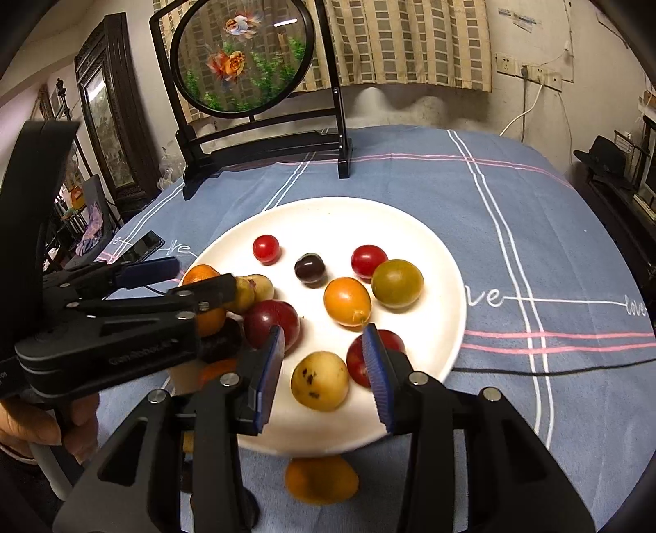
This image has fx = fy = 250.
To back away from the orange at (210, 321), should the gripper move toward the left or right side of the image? right
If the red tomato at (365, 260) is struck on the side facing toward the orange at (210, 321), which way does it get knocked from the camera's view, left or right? right
